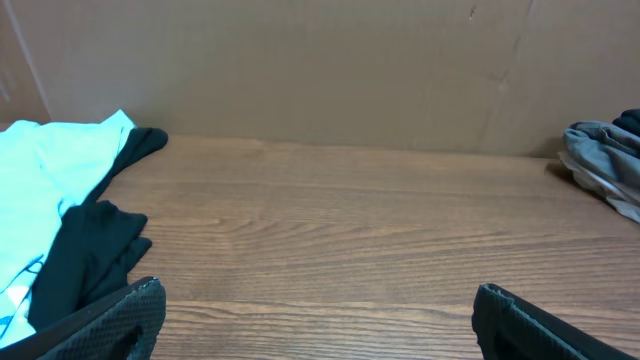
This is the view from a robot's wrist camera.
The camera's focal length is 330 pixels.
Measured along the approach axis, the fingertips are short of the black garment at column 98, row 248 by 17.3 centimetres.
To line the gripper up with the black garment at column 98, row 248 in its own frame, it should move 21.0 centimetres left and 11.8 centimetres down.
